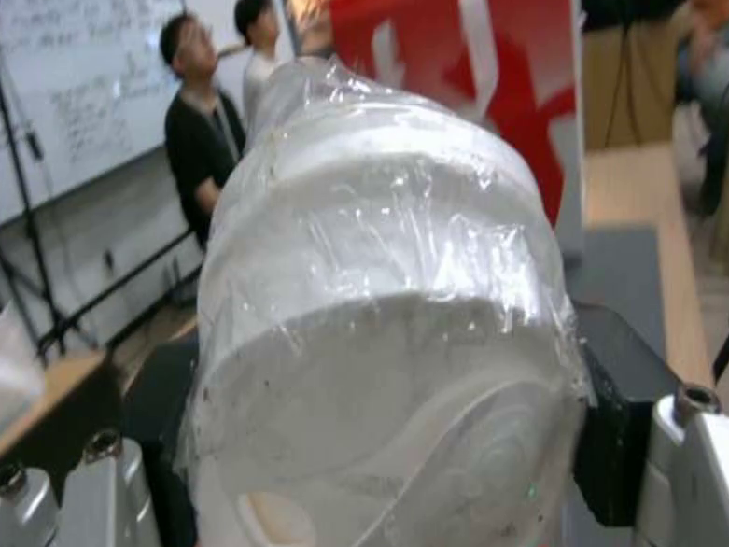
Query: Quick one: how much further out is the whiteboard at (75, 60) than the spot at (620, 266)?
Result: 1.68 m.
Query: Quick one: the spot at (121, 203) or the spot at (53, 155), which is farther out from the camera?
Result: The spot at (121, 203).
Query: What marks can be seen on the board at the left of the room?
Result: Lines of handwriting
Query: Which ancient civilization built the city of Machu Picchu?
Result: The Inca
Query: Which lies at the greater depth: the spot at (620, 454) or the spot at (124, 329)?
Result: The spot at (124, 329).
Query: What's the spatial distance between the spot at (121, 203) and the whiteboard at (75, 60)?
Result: 0.67 m.
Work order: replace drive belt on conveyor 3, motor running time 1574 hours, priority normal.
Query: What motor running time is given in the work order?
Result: 1574 hours
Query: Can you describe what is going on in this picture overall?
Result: A white, rounded object covered in clear plastic fills the middle of the view, between the dark pads of a gripper. Behind it are two people in dark and light tops near a whiteboard, a red and white panel, and a wooden table surface.
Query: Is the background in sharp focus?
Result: No, the background is blurry.
